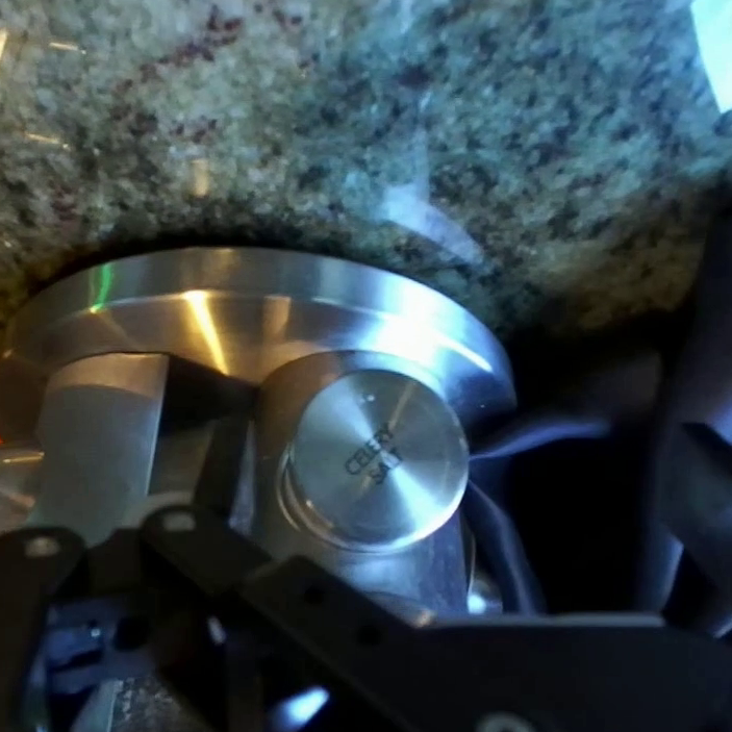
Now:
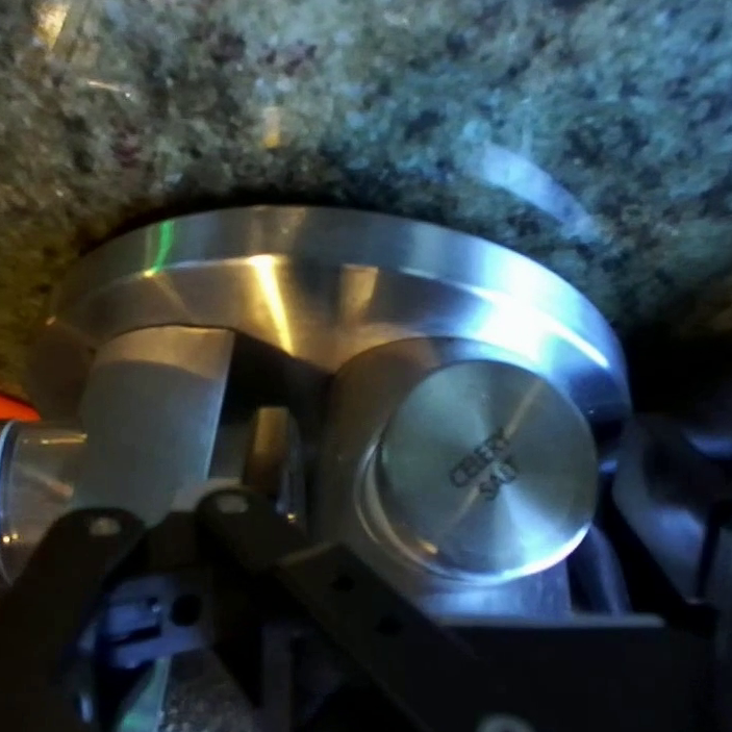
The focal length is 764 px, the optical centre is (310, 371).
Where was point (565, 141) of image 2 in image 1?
[431, 184]
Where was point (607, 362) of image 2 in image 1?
[490, 366]
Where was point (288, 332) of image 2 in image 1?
[220, 353]
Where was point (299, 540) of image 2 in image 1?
on the gripper
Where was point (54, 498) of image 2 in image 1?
[18, 509]
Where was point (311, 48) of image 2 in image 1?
[212, 121]
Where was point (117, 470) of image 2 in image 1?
[71, 481]
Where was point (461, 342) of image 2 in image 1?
[362, 353]
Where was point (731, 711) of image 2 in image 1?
on the gripper
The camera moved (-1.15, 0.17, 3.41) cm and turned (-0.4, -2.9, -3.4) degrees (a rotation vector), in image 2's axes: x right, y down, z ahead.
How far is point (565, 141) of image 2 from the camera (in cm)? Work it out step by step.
In image 1: (431, 184)
Lens distortion: small
With the camera's turn undone = (431, 184) rotated by (0.4, 2.9, 3.4) degrees = (482, 185)
Shift in x = 482 − 565 = -83 px
Pixels from centre = 482 − 310 = 172 px
Depth = (focal length × move right − pixels from centre × move ahead) ÷ shift = (764 × (-1.15) − 172 × 3.41) ÷ (-83) = (-878.6 − 586.52) ÷ (-83) = -1465.12 ÷ (-83) = 17.7 cm
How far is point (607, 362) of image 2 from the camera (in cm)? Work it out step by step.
In image 1: (490, 366)
Lens distortion: small
With the camera's turn undone = (490, 366) rotated by (0.4, 2.9, 3.4) degrees = (531, 373)
Shift in x = 531 − 607 = -76 px
Pixels from centre = 531 − 310 = 221 px
Depth = (focal length × move right − pixels from centre × move ahead) ÷ shift = (764 × (-1.15) − 221 × 3.41) ÷ (-76) = (-878.6 − 753.61) ÷ (-76) = -1632.21 ÷ (-76) = 21.5 cm
